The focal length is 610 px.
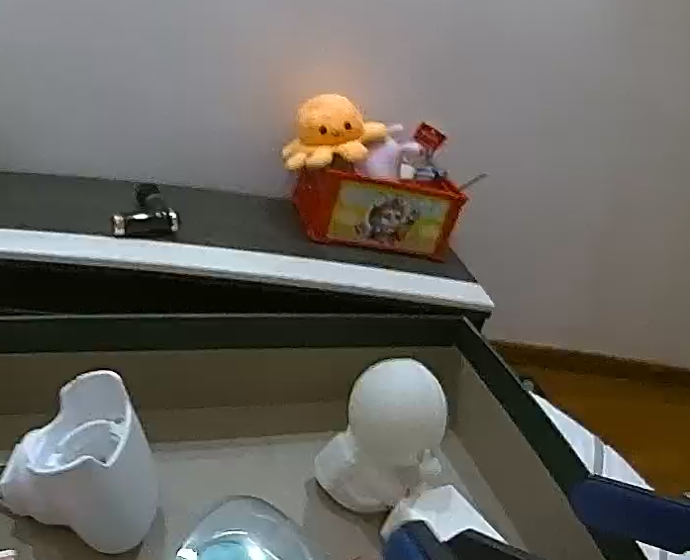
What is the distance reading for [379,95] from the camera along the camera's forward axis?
134.8 centimetres

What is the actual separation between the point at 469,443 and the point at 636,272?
1.787m

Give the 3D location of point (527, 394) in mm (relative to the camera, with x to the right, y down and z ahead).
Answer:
(93, 52, 291)

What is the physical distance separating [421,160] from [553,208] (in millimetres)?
490

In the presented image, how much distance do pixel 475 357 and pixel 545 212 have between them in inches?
55.96

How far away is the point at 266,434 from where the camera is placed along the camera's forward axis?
0.934ft

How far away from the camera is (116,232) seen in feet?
3.375

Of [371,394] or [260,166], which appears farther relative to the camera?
[260,166]

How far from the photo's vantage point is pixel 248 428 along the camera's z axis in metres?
0.284

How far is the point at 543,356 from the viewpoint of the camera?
191.5 centimetres

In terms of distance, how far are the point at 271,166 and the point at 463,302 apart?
0.515 meters

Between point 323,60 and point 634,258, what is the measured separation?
1.183 meters

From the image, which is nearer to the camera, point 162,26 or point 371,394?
point 371,394

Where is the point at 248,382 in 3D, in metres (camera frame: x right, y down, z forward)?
(-0.046, 0.049, 0.288)

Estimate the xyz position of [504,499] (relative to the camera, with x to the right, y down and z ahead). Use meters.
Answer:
(0.087, 0.107, 0.294)

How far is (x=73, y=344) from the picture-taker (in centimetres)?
23.8

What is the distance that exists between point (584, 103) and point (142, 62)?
3.633 feet

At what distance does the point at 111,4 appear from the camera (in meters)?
1.078

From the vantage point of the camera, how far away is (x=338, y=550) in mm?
240

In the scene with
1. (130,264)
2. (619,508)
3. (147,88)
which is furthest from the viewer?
(147,88)

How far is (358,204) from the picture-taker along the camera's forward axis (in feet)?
4.023

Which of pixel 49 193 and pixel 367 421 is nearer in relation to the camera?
pixel 367 421

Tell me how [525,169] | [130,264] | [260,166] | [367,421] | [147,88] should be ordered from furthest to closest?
[525,169] → [260,166] → [147,88] → [130,264] → [367,421]
